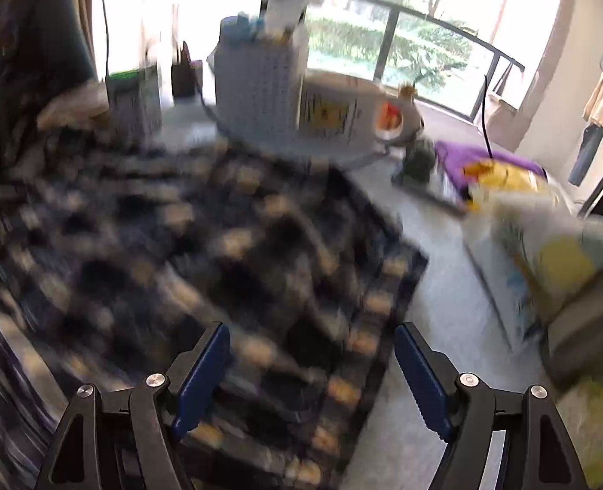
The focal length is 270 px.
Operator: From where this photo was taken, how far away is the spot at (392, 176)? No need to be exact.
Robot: 10 inches from the camera.
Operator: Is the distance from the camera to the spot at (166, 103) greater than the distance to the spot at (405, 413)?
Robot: Yes.
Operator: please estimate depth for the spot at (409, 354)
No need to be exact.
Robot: I'd say 4 inches.
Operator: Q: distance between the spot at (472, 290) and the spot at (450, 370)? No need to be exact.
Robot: About 5 inches apart.
